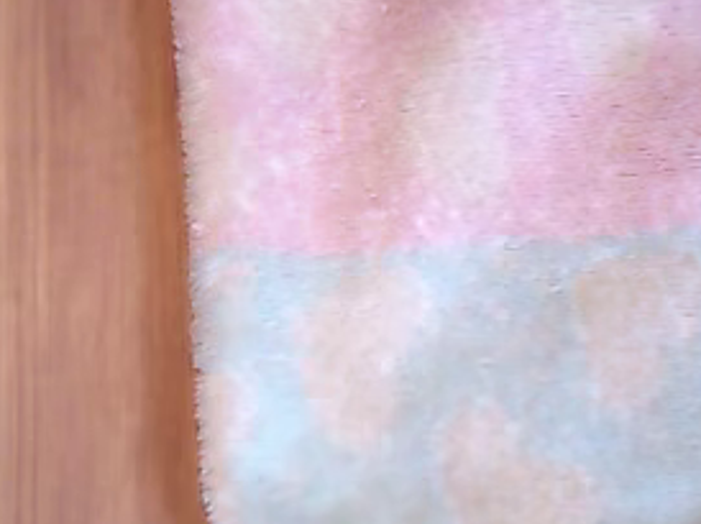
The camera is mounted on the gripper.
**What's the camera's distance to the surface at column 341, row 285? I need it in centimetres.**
approximately 25.1 centimetres

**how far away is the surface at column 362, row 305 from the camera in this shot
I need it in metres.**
approximately 0.251 metres

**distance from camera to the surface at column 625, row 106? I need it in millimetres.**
approximately 273 millimetres

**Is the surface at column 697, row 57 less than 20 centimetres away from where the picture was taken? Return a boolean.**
false

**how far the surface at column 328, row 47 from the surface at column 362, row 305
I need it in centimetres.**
approximately 5.8 centimetres

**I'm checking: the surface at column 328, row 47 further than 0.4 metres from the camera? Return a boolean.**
false

